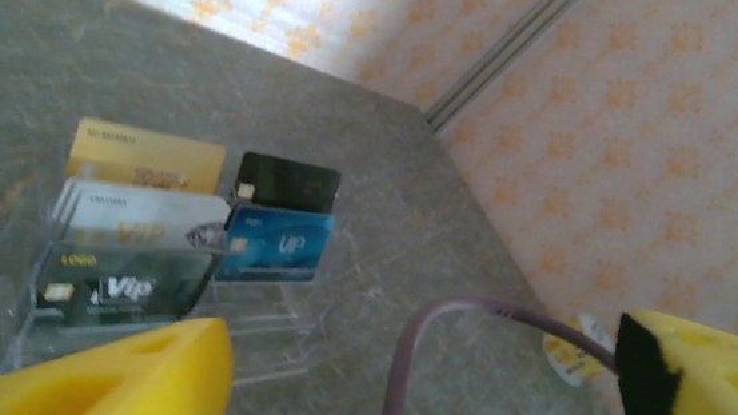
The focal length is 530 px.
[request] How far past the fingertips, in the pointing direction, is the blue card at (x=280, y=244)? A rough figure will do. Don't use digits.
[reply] nine inches
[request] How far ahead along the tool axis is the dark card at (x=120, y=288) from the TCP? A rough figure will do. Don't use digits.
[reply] six inches
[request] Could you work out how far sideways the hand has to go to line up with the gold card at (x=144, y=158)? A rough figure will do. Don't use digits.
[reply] left by six inches
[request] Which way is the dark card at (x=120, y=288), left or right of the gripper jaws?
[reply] left
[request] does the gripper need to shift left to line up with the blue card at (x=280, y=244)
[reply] yep
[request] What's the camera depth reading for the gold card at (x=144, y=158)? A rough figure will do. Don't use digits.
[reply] twelve inches
